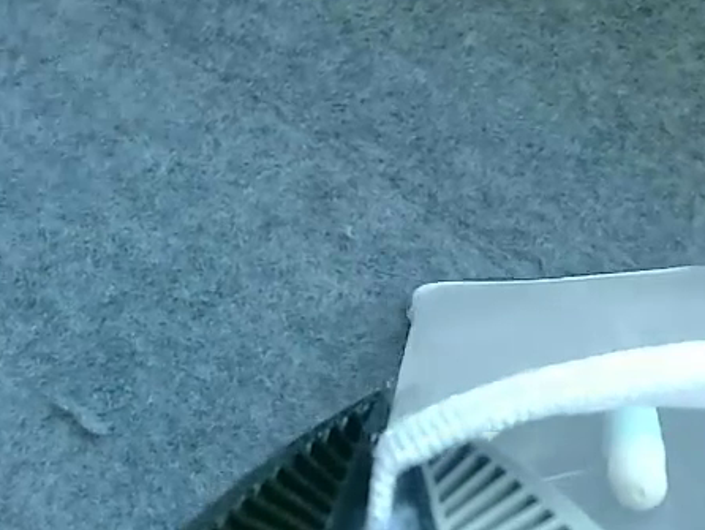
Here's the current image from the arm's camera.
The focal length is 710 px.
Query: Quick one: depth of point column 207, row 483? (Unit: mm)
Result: Estimated at 287 mm.
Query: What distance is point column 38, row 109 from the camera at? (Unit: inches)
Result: 13.8 in, roughly.
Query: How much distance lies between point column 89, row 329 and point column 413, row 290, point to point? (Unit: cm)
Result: Around 13.8 cm.
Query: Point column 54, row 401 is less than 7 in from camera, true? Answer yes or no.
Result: no
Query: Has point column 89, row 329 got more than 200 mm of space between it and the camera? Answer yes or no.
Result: yes
